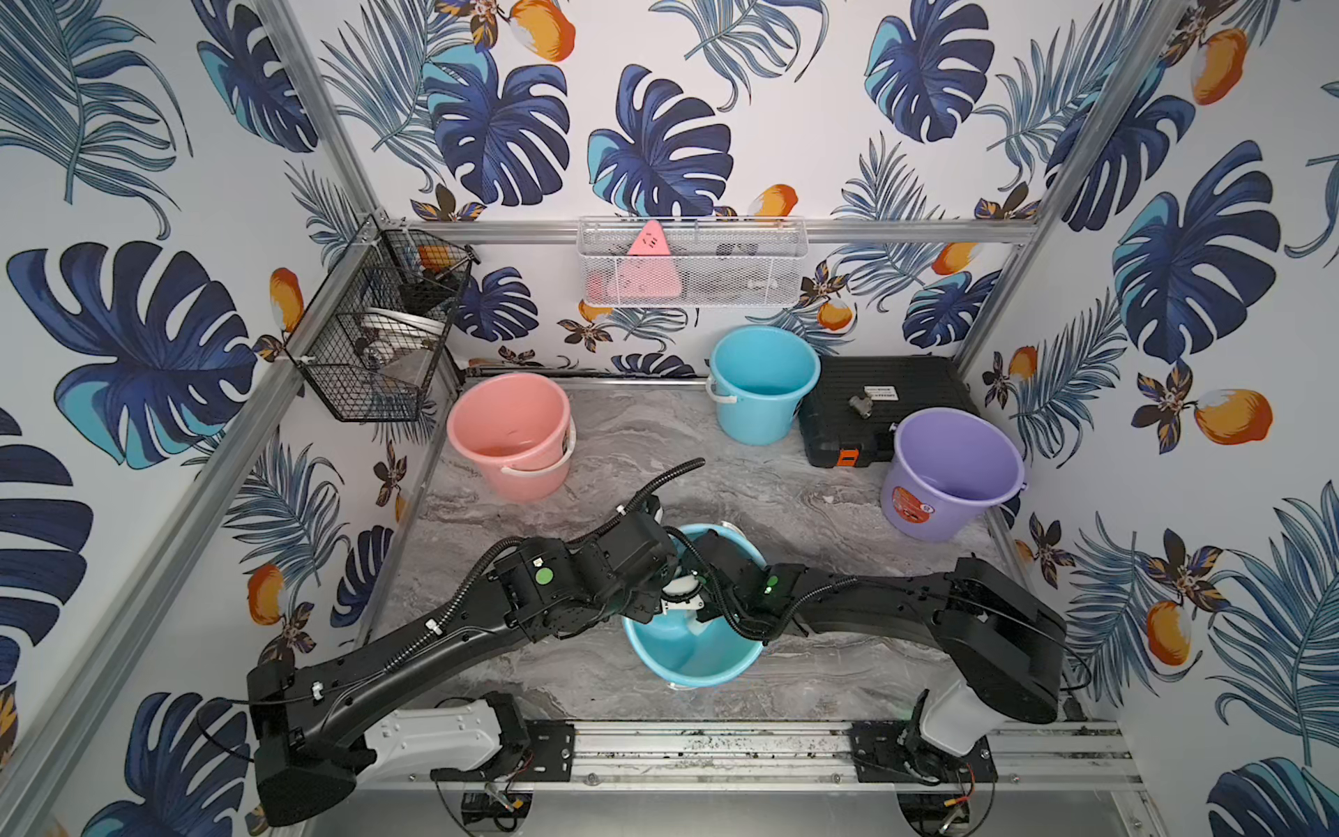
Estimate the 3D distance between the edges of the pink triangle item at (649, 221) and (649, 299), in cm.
13.7
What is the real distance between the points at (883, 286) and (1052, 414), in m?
0.390
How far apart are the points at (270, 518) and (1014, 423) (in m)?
1.275
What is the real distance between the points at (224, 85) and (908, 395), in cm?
121.0
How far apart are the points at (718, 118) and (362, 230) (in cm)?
63.9
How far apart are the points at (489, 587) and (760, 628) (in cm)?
33.5
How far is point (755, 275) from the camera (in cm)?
97.5
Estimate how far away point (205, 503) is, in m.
0.572
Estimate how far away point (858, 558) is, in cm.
96.5
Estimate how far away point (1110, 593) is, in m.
0.802
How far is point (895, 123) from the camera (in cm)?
82.1
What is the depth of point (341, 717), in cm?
39.9
